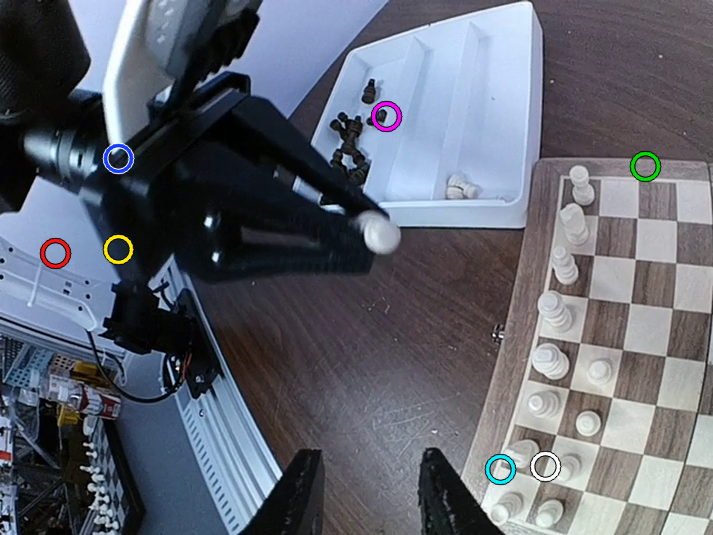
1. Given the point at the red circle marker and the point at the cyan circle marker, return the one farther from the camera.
The point at the red circle marker.
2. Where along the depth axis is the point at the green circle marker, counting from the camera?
Around 21.8 cm.
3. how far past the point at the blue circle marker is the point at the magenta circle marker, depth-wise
Around 32.3 cm.
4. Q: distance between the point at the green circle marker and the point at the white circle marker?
Around 22.2 cm.
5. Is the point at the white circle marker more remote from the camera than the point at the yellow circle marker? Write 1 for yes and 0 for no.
1
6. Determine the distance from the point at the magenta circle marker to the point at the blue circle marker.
Around 37.2 cm.
